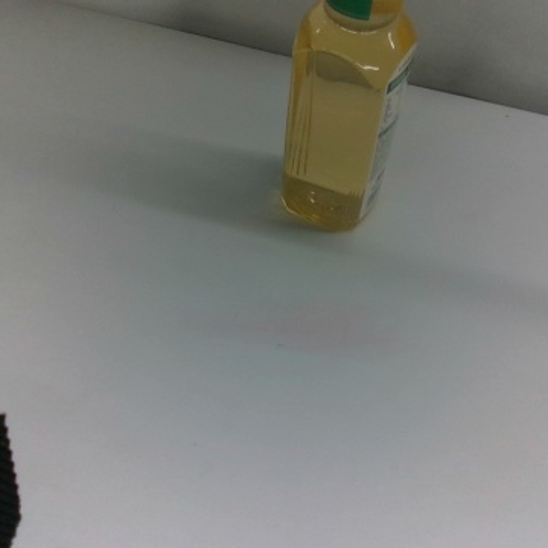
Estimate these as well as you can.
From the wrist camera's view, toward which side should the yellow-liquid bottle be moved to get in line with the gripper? Left.
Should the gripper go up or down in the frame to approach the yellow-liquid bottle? Up.
